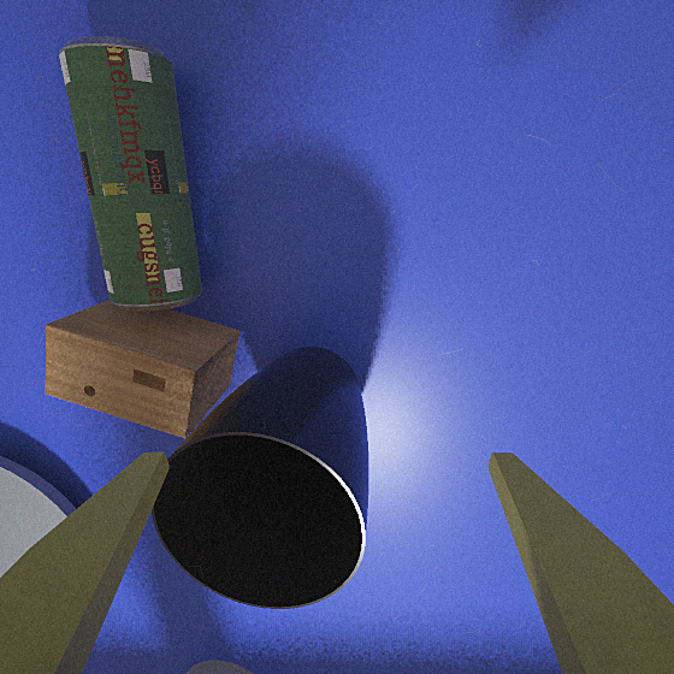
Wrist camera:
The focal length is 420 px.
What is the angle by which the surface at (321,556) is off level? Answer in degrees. 87°
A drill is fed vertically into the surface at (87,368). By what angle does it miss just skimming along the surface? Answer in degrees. 90°
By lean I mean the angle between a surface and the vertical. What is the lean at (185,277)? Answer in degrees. 18°
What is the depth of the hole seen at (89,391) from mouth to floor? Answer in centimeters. 0.5 cm
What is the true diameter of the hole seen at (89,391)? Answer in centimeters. 0.7 cm
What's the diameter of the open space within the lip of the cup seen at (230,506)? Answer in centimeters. 9.1 cm
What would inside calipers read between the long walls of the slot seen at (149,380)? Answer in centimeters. 0.8 cm
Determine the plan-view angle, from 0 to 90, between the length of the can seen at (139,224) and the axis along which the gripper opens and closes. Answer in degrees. 89°
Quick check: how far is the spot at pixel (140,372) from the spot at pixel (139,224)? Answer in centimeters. 8.2 cm
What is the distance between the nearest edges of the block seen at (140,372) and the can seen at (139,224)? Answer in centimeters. 0.9 cm
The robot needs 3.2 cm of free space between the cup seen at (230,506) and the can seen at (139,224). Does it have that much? yes
